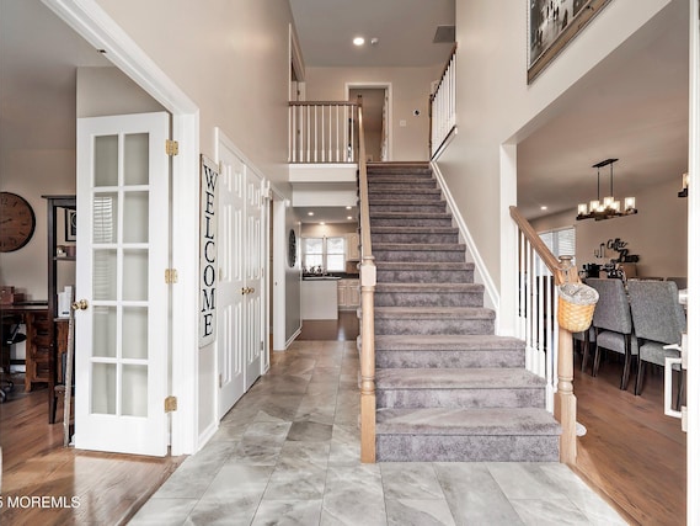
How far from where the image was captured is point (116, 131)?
246cm

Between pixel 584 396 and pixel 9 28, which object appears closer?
pixel 9 28

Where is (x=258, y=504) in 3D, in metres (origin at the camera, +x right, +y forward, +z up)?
(-0.45, 1.92, -1.18)

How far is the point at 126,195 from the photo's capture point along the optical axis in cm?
247

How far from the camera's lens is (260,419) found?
2.97 m

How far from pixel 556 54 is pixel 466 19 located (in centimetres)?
248

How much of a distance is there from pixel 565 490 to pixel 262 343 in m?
3.01

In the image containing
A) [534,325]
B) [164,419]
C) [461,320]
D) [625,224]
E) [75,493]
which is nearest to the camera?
[75,493]

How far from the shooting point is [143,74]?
6.27 ft

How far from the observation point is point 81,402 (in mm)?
2479

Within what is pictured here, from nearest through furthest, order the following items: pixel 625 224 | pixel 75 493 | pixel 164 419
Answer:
1. pixel 75 493
2. pixel 164 419
3. pixel 625 224

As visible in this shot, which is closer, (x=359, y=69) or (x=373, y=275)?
(x=373, y=275)

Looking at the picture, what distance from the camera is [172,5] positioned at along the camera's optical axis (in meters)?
2.13

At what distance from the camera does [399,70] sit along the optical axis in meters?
8.09

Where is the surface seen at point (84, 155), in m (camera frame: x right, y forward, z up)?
(-1.67, 2.47, 0.67)

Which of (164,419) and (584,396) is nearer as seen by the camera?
(164,419)

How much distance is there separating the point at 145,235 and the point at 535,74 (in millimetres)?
2747

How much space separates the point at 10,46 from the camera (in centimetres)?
243

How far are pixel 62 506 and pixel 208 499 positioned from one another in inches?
27.8

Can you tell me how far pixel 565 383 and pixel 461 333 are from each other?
1028mm

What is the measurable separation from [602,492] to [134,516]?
2325mm

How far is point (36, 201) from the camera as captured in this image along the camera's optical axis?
4329 millimetres

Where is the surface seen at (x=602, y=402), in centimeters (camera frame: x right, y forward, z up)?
(211, 327, -116)
